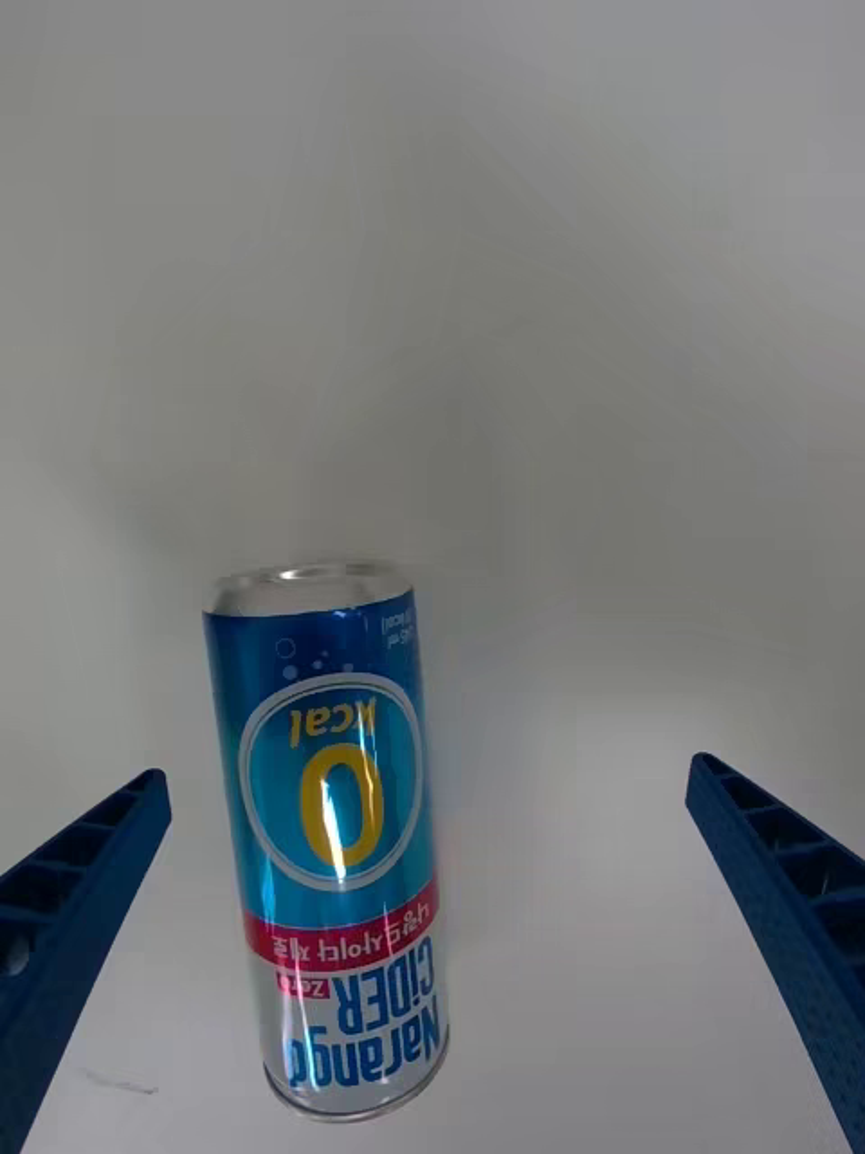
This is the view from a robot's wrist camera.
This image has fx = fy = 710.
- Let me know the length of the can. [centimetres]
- ~14.2 cm
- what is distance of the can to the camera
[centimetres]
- ~15.8 cm
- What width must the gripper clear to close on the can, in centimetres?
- ~4.9 cm
